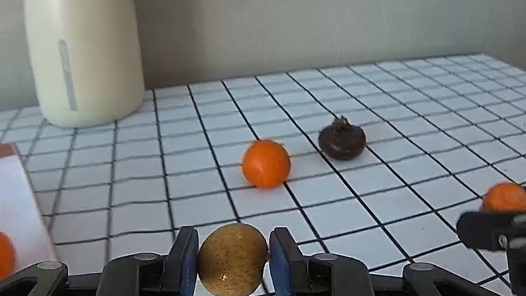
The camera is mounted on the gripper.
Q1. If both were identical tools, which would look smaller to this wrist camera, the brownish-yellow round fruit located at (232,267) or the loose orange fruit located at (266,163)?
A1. The loose orange fruit

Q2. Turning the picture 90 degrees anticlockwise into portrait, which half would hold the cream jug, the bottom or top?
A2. Bottom

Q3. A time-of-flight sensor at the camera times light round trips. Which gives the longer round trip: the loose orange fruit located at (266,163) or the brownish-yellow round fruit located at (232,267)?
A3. The loose orange fruit

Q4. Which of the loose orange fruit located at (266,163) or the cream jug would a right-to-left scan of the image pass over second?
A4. The cream jug

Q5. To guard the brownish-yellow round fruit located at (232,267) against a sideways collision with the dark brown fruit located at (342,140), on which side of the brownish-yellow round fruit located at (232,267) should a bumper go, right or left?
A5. Right

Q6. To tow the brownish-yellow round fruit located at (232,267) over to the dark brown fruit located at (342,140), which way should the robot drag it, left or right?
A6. Right

